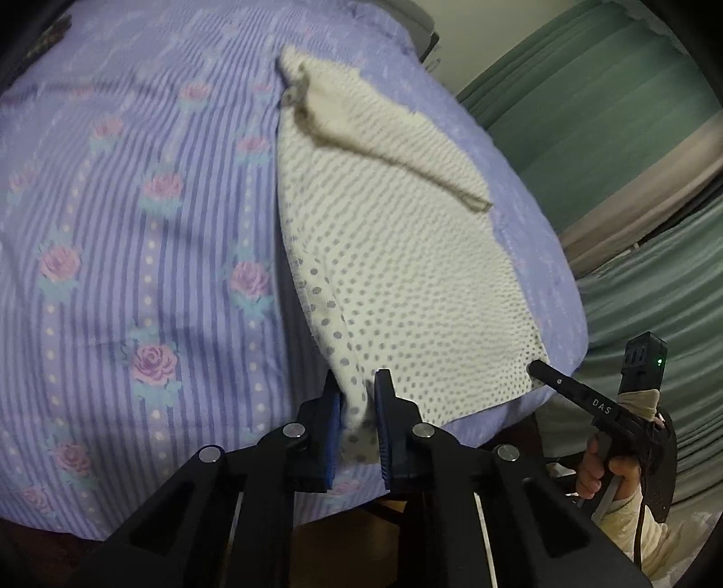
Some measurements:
The point at (316, 142) has a depth from the camera of 6.8 inches.
The point at (252, 395) has a depth from the camera of 4.3 inches.
The point at (337, 199) has a depth from the camera of 6.6 inches.
The point at (495, 142) has a depth from the camera of 59.1 inches.
The point at (561, 429) has a depth from the camera of 39.0 inches.
